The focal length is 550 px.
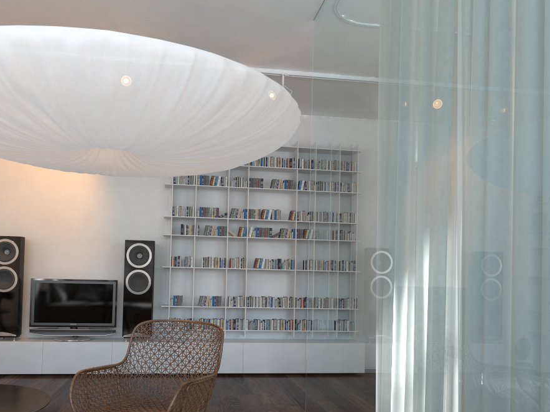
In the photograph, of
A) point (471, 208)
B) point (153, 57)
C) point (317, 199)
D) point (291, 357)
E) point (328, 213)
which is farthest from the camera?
point (291, 357)

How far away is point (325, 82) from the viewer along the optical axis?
3.55 m

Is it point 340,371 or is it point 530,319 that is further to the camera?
point 340,371

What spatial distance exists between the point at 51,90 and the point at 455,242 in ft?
4.26

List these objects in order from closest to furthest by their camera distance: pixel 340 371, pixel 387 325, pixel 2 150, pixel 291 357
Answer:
1. pixel 2 150
2. pixel 387 325
3. pixel 340 371
4. pixel 291 357

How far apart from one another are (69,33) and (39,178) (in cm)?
458

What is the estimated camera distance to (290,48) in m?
4.43

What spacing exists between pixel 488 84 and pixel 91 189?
474 centimetres

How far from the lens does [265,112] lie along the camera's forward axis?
6.04ft

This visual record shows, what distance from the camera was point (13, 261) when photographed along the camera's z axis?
16.9 feet

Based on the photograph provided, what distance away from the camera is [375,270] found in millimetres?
2481

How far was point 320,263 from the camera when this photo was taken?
11.3ft

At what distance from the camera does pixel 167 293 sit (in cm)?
568

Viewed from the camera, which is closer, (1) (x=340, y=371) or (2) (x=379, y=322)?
(2) (x=379, y=322)

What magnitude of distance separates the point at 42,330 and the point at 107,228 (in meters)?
1.19

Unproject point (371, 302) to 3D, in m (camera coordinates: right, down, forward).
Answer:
(0.44, 0.44, 2.50)

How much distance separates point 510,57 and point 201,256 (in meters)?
4.56

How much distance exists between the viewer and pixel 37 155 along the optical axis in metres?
2.05

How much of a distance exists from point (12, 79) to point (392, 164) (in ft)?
4.89

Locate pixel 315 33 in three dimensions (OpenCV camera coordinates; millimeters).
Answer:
(271, -1165, 3879)

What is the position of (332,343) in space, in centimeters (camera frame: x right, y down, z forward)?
(33, 78, 307)

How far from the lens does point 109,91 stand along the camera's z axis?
1.54 m

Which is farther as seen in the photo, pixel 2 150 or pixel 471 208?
pixel 2 150
